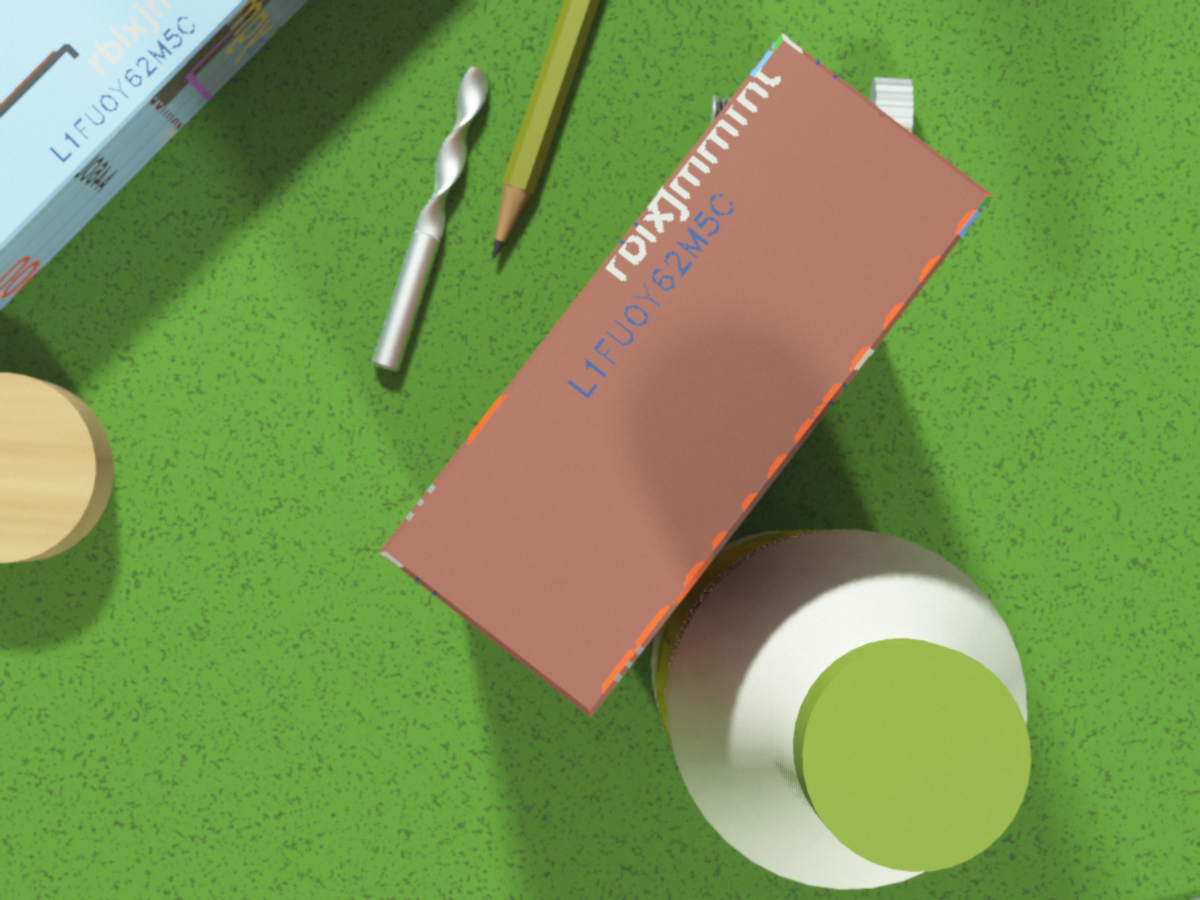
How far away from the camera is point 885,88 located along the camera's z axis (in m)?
0.557

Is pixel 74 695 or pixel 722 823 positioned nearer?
pixel 722 823

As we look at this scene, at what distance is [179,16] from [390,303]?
7.8cm

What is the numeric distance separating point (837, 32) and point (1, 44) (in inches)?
7.14

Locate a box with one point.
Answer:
[686, 375]

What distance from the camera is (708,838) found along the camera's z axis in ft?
1.864

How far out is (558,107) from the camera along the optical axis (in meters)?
0.568

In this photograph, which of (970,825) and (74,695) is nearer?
(970,825)

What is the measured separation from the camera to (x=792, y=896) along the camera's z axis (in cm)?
56.8

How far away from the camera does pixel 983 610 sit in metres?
0.425

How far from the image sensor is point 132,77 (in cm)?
53.3

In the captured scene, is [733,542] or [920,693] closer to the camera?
[920,693]

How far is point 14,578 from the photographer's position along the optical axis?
57.0 centimetres

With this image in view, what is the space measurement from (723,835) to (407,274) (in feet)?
0.596

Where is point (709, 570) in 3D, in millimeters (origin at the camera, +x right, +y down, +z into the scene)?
(21, 23, 499)

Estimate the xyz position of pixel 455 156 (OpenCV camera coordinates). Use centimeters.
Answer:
(-3.2, -6.5, 56.9)

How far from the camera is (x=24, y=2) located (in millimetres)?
533

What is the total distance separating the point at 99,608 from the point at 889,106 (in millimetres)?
205
